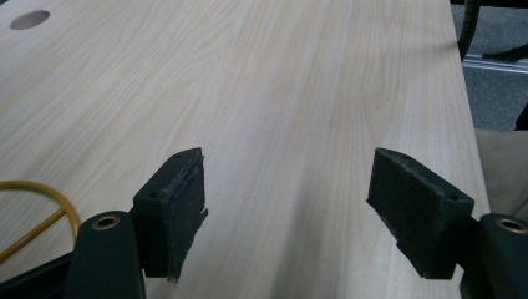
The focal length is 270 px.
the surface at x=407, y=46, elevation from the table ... 0mm
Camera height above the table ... 168mm
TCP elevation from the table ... 71mm
